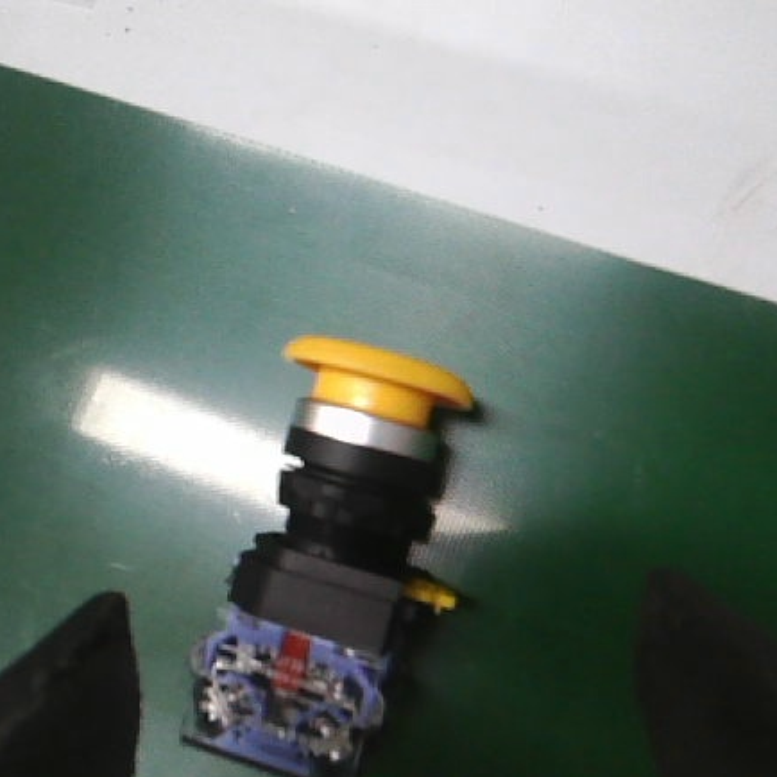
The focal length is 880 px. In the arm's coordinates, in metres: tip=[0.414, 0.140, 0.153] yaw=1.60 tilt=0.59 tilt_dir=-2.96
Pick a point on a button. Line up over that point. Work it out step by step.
Button: pixel (330, 573)
Going straight down, the gripper lands at: (433, 636)
Gap right in the image ≈ -0.015 m
Gap up in the image ≈ 0.011 m
Image right, in the arm's axes = (cos(yaw), sin(yaw)) = (cos(1.60), sin(1.60)) = (-0.029, 1.000)
Image up, in the arm's axes = (-sin(yaw), cos(yaw)) = (-1.000, -0.029)
Move = gap right * image right + gap up * image up = -0.015 * (-0.029, 1.000) + 0.011 * (-1.000, -0.029) = (-0.011, -0.015) m
Goal = tip + move = (0.414, 0.140) + (-0.011, -0.015) = (0.403, 0.125) m
Length of the move = sqrt((-0.011)^2 + (-0.015)^2) = 0.019 m
Lined up already (within 0.02 m)? 0.019 < 0.02, so yes
